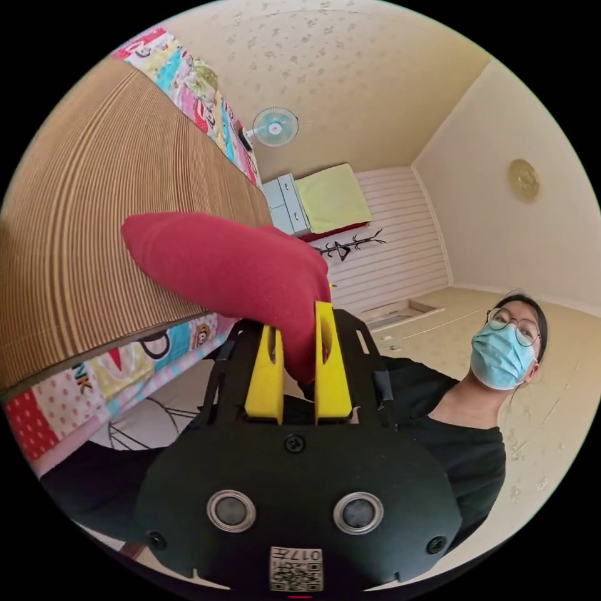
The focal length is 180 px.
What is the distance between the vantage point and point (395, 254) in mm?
3293

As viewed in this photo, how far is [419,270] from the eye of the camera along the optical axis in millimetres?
3319

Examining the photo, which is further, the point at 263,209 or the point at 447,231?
the point at 447,231

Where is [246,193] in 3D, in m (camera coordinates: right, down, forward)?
(-0.441, -0.888, 1.174)

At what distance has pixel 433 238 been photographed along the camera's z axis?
3.155 meters

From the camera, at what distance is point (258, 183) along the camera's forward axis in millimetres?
1559

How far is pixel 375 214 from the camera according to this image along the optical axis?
3.158 meters

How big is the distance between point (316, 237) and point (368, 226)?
1.097m

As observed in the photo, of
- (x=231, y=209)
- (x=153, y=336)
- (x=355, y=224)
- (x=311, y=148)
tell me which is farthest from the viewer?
(x=355, y=224)

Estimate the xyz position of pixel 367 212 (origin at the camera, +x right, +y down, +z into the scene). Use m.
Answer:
(1.170, -1.732, 2.862)

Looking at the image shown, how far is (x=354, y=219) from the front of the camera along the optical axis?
9.537ft

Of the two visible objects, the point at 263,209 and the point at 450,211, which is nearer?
the point at 263,209

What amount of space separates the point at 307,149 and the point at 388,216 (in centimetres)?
207.4

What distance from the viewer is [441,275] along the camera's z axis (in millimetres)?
3285

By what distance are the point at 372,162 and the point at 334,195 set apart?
122.5cm

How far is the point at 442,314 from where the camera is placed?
2.101 meters

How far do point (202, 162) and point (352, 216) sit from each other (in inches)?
111.35

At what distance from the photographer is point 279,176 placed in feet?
8.804

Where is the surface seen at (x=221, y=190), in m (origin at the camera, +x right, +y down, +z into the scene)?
(-0.452, -0.642, 0.786)

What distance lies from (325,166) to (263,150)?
1293 millimetres

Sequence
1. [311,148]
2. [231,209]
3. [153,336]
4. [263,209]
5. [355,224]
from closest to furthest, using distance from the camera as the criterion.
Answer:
[153,336] < [231,209] < [263,209] < [311,148] < [355,224]

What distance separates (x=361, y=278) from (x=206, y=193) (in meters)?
3.262

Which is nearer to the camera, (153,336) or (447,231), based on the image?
(153,336)
